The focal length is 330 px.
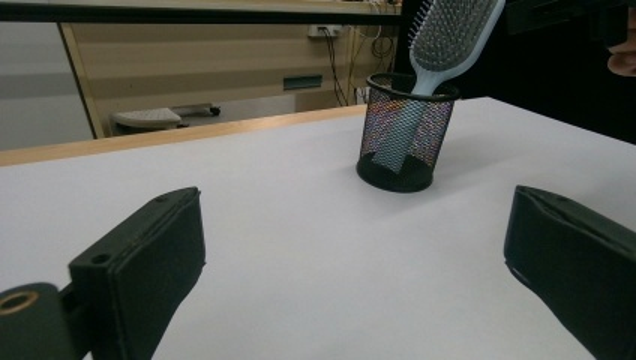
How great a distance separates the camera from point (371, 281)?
0.22 metres

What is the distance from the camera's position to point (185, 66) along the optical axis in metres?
1.30

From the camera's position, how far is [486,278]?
0.761ft

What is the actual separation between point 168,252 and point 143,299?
0.039 feet

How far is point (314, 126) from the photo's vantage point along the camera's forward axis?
0.46 metres

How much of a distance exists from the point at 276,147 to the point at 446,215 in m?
0.21

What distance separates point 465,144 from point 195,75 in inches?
47.32

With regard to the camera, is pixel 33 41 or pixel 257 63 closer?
pixel 33 41

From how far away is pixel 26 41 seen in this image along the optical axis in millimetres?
1010

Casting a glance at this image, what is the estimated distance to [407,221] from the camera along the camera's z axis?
0.29 metres

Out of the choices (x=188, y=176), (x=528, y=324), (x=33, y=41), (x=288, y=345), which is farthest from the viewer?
(x=33, y=41)

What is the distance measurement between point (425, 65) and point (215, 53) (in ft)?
3.96

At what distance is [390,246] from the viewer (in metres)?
0.26

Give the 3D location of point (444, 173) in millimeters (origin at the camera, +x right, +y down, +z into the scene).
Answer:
(143, -8, 368)

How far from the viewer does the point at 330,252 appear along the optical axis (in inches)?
9.65

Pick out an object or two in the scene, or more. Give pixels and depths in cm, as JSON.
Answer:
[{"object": "cup", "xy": [405, 135], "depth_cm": 29.9}]

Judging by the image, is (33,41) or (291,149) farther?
(33,41)

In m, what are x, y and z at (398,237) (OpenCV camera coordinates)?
(0.065, 0.047, 0.265)
